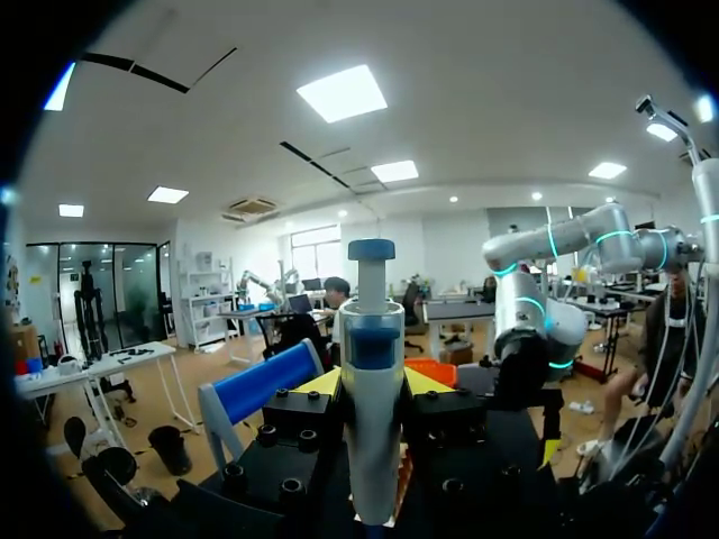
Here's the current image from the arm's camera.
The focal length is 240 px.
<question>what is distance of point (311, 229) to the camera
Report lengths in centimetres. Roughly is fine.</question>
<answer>615 centimetres from the camera.</answer>
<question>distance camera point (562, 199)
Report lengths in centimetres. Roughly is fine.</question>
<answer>Close to 381 centimetres.</answer>
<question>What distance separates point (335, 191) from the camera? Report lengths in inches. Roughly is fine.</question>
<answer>About 155 inches.</answer>
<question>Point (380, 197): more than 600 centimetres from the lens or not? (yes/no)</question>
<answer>No.</answer>
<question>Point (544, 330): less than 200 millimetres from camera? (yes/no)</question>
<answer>No.</answer>
